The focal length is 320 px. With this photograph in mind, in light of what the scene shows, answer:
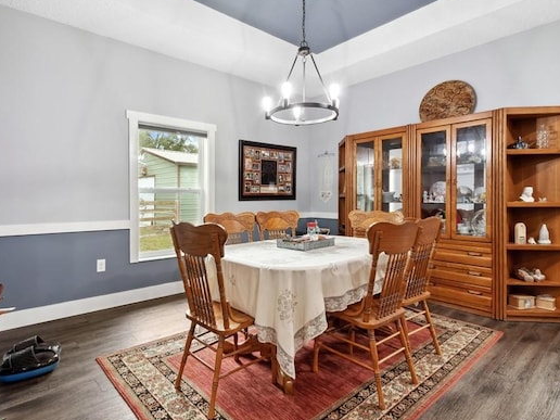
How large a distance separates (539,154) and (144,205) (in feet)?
13.1

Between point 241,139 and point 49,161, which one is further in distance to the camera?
point 241,139

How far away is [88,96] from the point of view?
2.96 meters

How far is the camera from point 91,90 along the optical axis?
298 cm

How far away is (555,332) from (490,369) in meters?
1.12

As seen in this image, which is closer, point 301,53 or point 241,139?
point 301,53

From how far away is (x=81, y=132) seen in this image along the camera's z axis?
2.93 m

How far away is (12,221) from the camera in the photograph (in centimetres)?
257

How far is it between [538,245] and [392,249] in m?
2.21

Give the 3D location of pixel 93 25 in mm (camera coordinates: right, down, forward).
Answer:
(-1755, -1736, 2858)

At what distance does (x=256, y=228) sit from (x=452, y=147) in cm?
251

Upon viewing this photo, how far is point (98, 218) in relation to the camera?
3.06m

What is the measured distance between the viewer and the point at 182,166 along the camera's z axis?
151 inches

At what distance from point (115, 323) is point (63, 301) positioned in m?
0.59

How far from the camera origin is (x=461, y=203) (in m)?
3.50

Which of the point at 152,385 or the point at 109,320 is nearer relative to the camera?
the point at 152,385

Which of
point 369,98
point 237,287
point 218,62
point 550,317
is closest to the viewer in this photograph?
point 237,287

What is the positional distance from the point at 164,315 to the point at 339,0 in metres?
3.50

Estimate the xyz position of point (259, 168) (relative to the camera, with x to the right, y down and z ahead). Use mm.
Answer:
(-297, -579, 4482)

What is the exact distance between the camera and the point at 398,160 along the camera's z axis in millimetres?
3928

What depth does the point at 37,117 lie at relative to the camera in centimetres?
268

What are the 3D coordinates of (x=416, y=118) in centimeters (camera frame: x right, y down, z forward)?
(163, -111, 403)

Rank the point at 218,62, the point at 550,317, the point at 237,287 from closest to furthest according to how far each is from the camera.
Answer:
the point at 237,287
the point at 550,317
the point at 218,62
